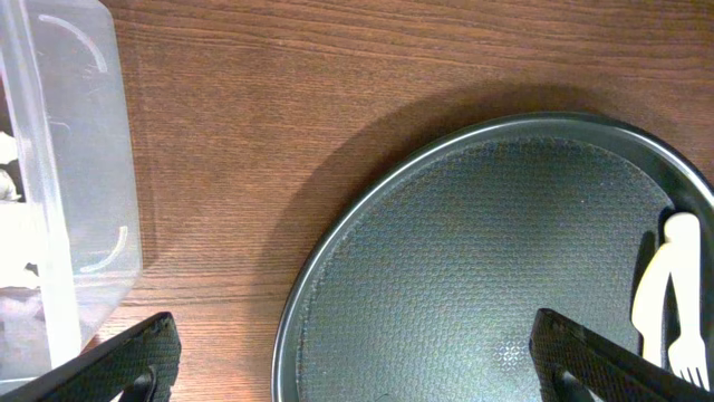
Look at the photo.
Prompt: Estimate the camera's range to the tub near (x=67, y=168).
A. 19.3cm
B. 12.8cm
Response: A

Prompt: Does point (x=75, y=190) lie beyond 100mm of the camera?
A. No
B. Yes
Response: B

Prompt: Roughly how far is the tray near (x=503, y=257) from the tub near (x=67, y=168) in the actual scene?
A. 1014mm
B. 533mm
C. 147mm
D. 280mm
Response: D

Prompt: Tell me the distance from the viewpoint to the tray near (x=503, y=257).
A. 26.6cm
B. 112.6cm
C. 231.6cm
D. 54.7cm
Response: A

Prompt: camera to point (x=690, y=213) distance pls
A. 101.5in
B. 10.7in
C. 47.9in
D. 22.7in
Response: B

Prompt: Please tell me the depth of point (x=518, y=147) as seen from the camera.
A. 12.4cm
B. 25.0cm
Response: B

